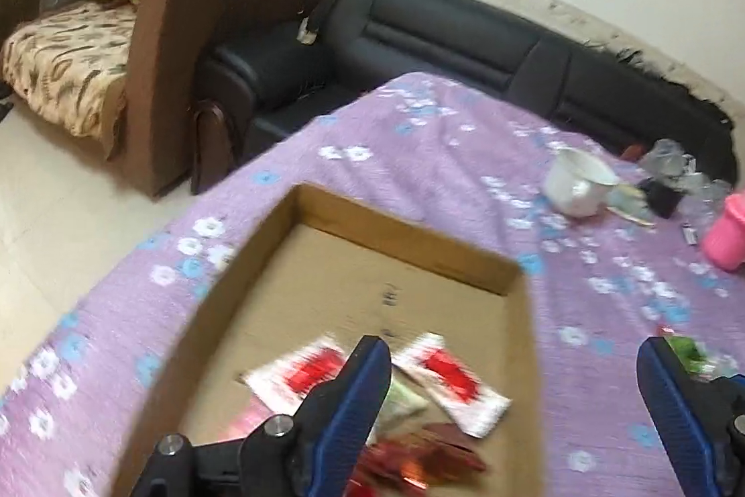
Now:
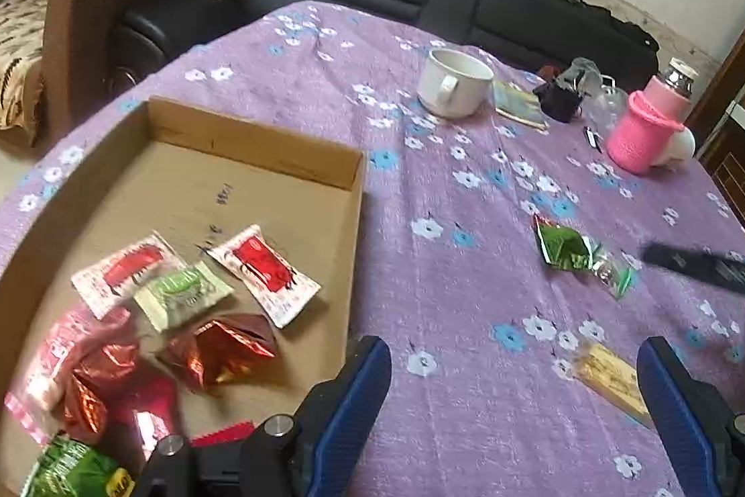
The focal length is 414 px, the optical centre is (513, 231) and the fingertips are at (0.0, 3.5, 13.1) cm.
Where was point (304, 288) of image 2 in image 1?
[491, 400]
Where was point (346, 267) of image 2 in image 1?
[524, 380]
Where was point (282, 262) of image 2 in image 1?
[470, 376]
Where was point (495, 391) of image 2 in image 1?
[640, 483]
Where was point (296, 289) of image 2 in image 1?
[483, 401]
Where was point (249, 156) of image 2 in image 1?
[406, 254]
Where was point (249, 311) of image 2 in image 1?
[439, 419]
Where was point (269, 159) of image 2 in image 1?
[426, 260]
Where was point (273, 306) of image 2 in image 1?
[463, 416]
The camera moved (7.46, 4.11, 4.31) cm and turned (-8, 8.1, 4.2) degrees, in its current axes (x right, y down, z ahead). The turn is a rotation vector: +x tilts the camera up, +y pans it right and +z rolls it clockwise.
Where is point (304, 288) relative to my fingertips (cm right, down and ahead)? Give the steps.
In image 1: (491, 400)
Lens distortion: too large to triangulate
Depth by eye ≈ 20.7 cm
Right of the camera ≈ -11.6 cm
Down from the camera ≈ 3.1 cm
Offset = (right, down, depth) - fingertips = (-11.6, 3.1, 20.7) - (0.0, 3.5, 13.1) = (-11.6, -0.4, 7.6) cm
Is that point where the fingertips would close? no
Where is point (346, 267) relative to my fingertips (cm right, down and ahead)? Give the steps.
In image 1: (524, 380)
Lens distortion: too large to triangulate
Depth by eye ≈ 22.3 cm
Right of the camera ≈ -9.6 cm
Down from the camera ≈ 2.1 cm
Offset = (right, down, depth) - fingertips = (-9.6, 2.1, 22.3) - (0.0, 3.5, 13.1) = (-9.6, -1.4, 9.2) cm
Is that point where the fingertips would close? no
